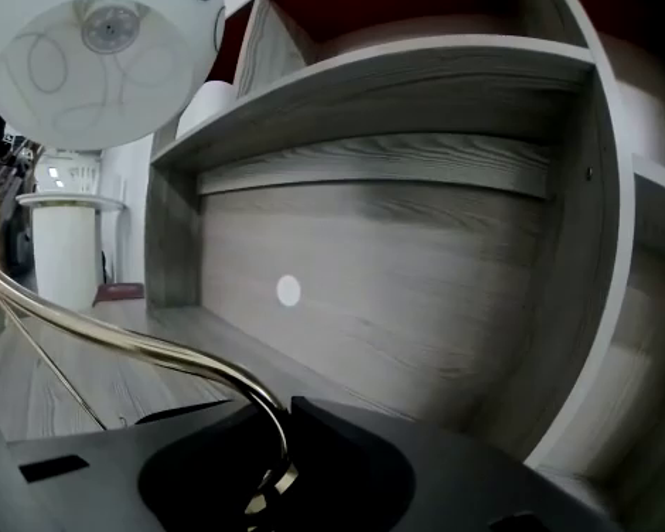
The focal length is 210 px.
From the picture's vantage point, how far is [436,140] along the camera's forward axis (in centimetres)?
21.2

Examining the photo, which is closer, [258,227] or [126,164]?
[258,227]

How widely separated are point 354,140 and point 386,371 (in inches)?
11.41

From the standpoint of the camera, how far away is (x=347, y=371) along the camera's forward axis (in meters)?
0.280

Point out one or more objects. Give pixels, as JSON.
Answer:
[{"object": "white globe", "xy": [102, 31]}, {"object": "curvy gold stem", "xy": [123, 340]}]

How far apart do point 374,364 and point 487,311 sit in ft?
0.480

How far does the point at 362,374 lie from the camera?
269mm

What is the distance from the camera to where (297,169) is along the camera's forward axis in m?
0.300

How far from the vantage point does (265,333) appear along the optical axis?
356 mm

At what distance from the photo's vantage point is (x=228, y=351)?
31.1cm

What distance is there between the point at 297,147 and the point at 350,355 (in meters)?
0.303

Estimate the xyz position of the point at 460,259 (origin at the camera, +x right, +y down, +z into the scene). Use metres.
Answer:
(0.135, -0.008, 0.217)

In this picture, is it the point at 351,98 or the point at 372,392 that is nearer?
the point at 351,98

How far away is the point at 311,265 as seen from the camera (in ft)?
1.003

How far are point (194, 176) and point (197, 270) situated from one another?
0.233m

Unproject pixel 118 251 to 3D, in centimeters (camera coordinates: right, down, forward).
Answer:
(-146.6, -14.4, 104.1)

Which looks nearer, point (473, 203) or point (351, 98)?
point (351, 98)

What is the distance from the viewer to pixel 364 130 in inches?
9.25
